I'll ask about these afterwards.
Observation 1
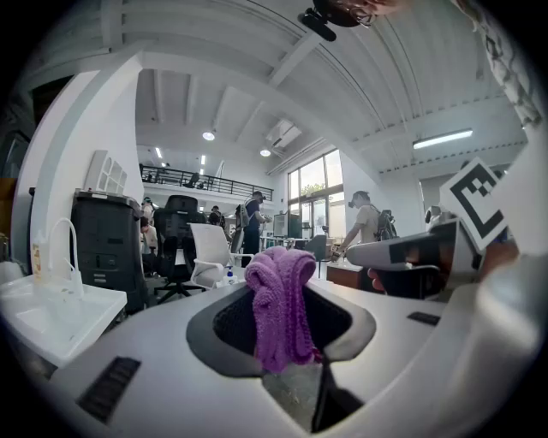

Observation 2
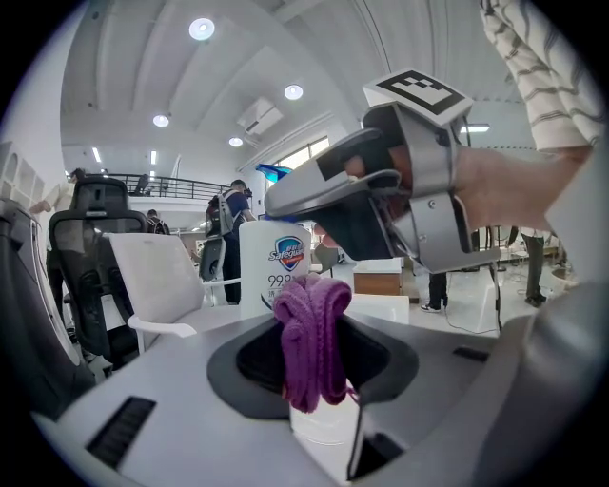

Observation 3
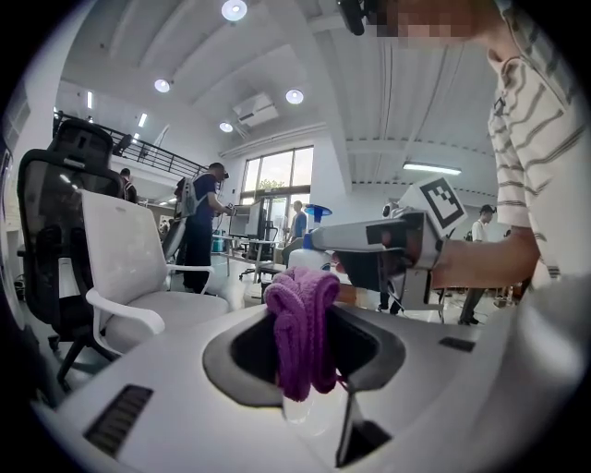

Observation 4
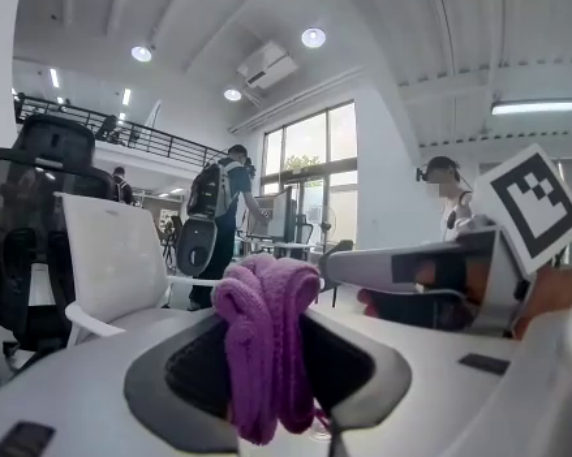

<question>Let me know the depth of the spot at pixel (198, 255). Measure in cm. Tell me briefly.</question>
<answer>Looks like 138 cm.</answer>
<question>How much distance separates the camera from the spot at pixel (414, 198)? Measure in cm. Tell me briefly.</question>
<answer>349 cm, roughly.</answer>
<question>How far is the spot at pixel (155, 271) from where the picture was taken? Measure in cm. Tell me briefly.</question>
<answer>About 73 cm from the camera.</answer>
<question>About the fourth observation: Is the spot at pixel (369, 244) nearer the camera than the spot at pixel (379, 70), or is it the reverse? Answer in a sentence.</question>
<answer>That's the spot at pixel (379, 70).</answer>
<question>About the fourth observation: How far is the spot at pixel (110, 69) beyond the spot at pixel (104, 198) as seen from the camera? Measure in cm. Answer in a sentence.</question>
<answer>It's 244 cm farther away.</answer>
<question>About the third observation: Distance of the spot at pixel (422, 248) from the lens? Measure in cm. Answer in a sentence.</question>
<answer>The depth is 11 cm.</answer>
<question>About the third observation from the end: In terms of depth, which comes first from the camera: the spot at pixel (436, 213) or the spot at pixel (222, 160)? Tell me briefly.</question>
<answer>Closer: the spot at pixel (436, 213)</answer>
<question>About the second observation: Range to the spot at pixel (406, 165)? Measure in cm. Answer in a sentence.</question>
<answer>Its depth is about 7 cm.</answer>
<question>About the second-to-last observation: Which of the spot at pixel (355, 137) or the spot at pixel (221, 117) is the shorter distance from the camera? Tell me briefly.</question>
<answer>Should be the spot at pixel (355, 137).</answer>
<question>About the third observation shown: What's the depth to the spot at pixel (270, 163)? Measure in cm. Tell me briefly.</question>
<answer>Somewhere near 546 cm.</answer>
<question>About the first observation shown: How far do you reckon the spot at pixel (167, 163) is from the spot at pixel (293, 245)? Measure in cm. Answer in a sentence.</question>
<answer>My estimate is 675 cm.</answer>
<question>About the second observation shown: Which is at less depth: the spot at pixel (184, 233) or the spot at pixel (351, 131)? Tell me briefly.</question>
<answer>The spot at pixel (351, 131), by the look of it.</answer>
